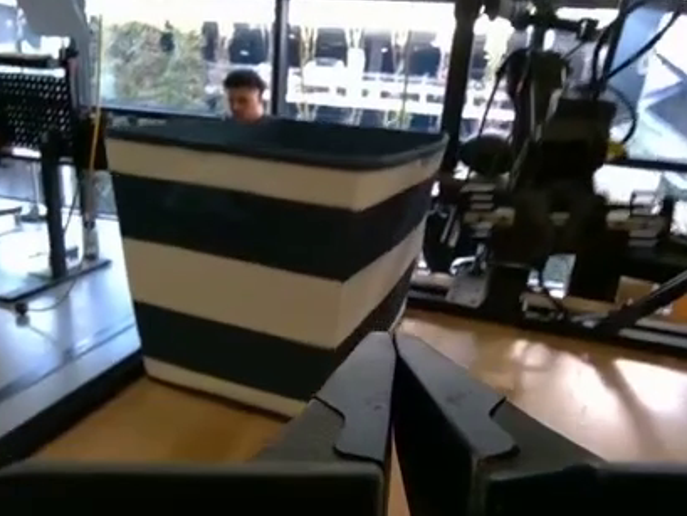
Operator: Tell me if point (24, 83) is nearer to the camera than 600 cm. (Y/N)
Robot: Y
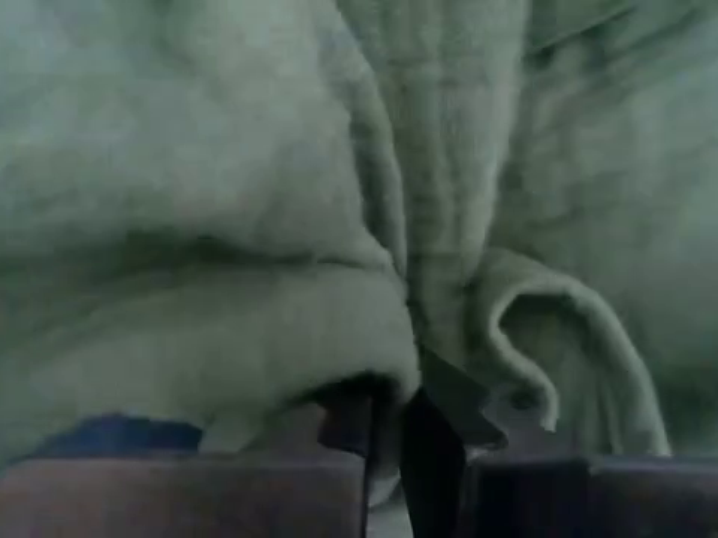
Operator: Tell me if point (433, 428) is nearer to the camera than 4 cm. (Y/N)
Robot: N
